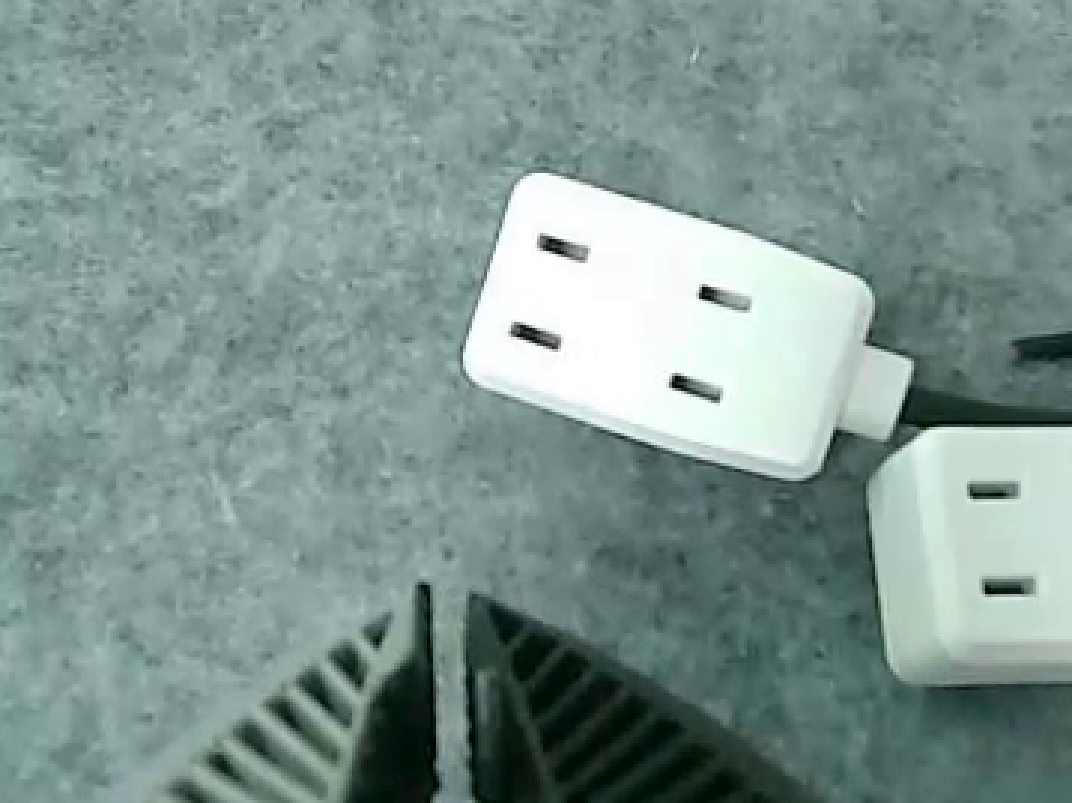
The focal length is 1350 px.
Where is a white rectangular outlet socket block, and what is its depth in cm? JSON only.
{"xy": [1046, 556], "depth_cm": 16.1}
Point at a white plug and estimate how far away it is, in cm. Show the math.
Position in the image: (661, 326)
Edge pixels: (489, 273), (899, 402)
Span in pixels = sqrt((899 - 489)^2 + (402 - 273)^2) = 430 px
True span ≈ 5.6 cm
Depth = focal length * true span / span in pixels = 1350 * 5.6 / 430 = 17.6 cm
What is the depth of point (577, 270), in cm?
17.3
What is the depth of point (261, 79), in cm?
21.6
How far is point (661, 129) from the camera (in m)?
0.213
